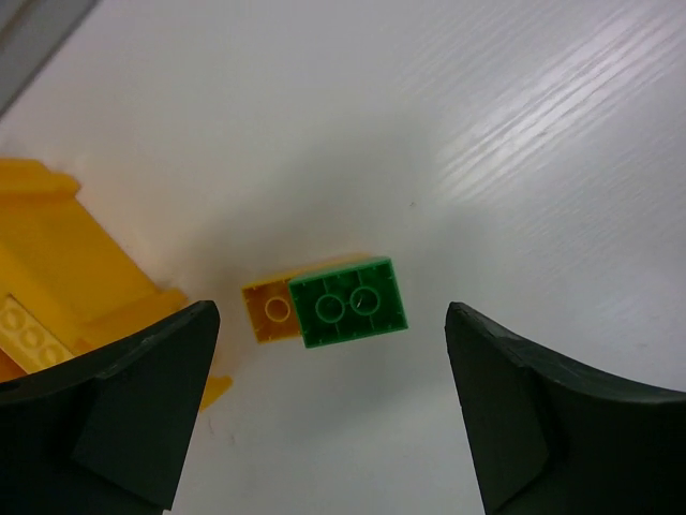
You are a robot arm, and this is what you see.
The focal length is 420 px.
Prompt: How much jaw opening does the blocky green lego require? Measure in mm. Roughly is fine.
Response: 46 millimetres.

Prompt: Checking: how far is the blocky green lego from my camera right now? Measure in mm. Roughly is fine.
Response: 182 millimetres.

